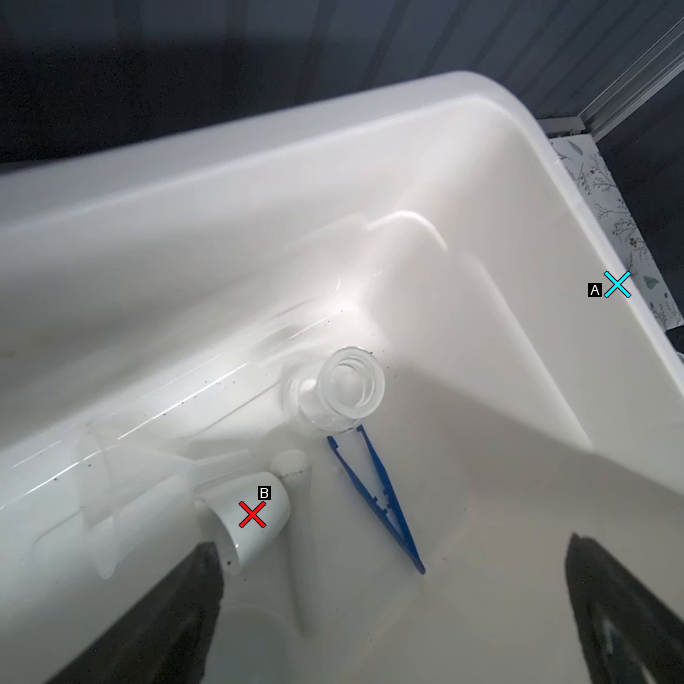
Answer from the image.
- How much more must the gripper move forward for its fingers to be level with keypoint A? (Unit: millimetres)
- 95 millimeters.
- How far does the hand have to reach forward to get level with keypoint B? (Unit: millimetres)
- 78 millimeters.
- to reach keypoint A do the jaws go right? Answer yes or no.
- Yes.
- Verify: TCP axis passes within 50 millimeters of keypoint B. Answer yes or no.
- No.
